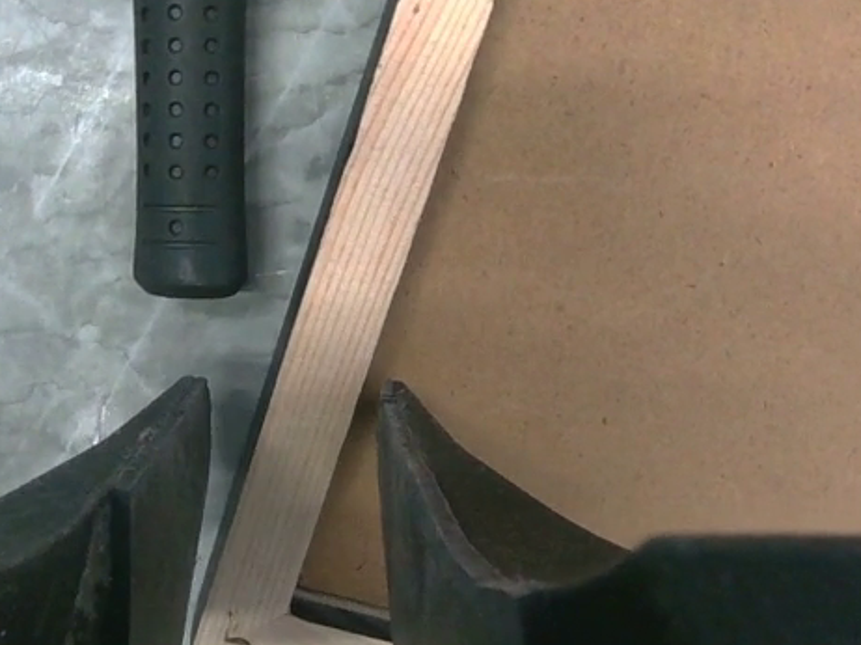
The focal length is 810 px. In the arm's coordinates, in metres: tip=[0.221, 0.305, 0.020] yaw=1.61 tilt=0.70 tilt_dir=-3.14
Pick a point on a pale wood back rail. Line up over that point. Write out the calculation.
Pale wood back rail: at (412, 170)
Spot straight below the gripper: (291, 397)
Error right in the picture ≈ 0.022 m
Error up in the picture ≈ 0.041 m
Picture right, in the arm's axes = (cos(yaw), sin(yaw)) = (cos(1.61), sin(1.61)) = (-0.039, 0.999)
Picture up, in the arm's axes = (-sin(yaw), cos(yaw)) = (-0.999, -0.039)
Move = error right × picture right + error up × picture up = 0.022 × (-0.039, 0.999) + 0.041 × (-0.999, -0.039) = (-0.042, 0.020) m
Target = tip + move = (0.221, 0.305) + (-0.042, 0.020) = (0.179, 0.325) m
Distance to move = √((-0.042)² + 0.020²) = 0.047 m
Lined up before moving (within 0.02 m)? 0.047 ≥ 0.02, so no
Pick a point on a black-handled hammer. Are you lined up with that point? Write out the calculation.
Black-handled hammer: at (189, 58)
Spot straight below the gripper: (291, 397)
Error right in the picture ≈ -0.017 m
Error up in the picture ≈ 0.060 m
Picture right, in the arm's axes = (cos(yaw), sin(yaw)) = (cos(1.61), sin(1.61)) = (-0.039, 0.999)
Picture up, in the arm's axes = (-sin(yaw), cos(yaw)) = (-0.999, -0.039)
Move = error right × picture right + error up × picture up = -0.017 × (-0.039, 0.999) + 0.060 × (-0.999, -0.039) = (-0.059, -0.019) m
Target = tip + move = (0.221, 0.305) + (-0.059, -0.019) = (0.162, 0.286) m
Distance to move = √((-0.059)² + (-0.019)²) = 0.062 m
Lined up (within 0.02 m)? 0.062 ≥ 0.02, so no
